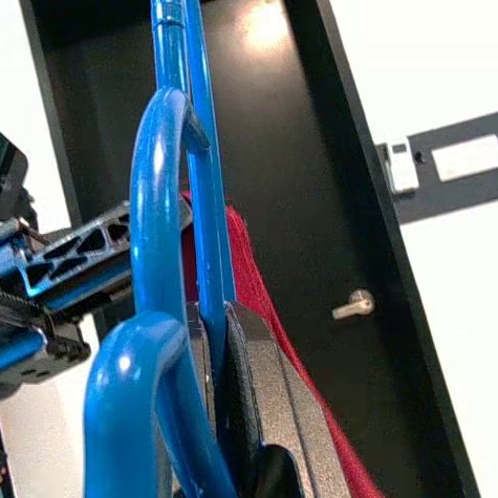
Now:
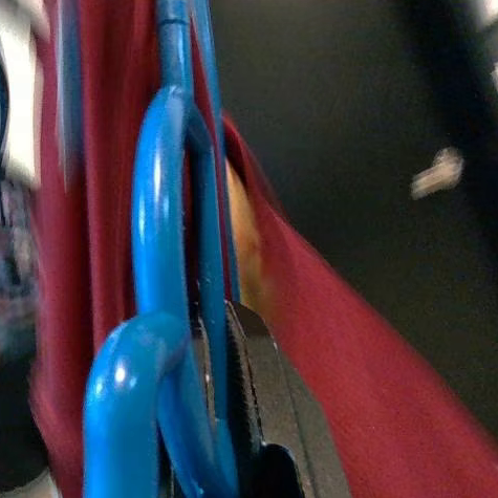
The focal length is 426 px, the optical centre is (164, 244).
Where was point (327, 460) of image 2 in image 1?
on the gripper
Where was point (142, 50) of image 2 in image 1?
moved
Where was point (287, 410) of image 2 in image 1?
on the gripper
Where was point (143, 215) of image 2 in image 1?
moved
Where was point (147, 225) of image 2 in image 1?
moved
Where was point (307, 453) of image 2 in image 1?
on the gripper
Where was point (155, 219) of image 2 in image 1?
moved
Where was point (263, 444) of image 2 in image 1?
on the gripper
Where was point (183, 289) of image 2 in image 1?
on the gripper
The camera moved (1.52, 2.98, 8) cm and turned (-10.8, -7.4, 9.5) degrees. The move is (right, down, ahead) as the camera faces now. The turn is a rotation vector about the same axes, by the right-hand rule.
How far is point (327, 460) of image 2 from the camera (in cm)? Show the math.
Same point in image 1: it moves with the camera, so can't triangulate
Depth by eye ~ 6.5 cm
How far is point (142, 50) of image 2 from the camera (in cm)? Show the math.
Same point in image 1: it moved, so can't triangulate
Depth by eye ~ 8.6 cm
